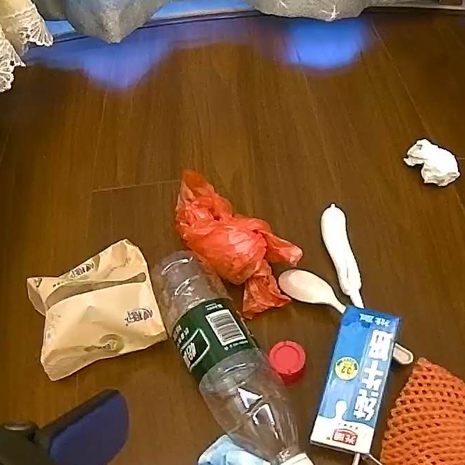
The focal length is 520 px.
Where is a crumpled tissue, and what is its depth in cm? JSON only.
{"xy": [431, 162], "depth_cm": 57.3}
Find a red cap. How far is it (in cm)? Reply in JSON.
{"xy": [288, 362], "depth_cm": 45.3}
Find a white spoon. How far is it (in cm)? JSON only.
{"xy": [311, 287], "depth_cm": 49.2}
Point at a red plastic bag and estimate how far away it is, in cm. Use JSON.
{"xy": [231, 239], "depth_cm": 47.9}
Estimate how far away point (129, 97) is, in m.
0.66
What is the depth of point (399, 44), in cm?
76.0
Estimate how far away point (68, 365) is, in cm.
42.7
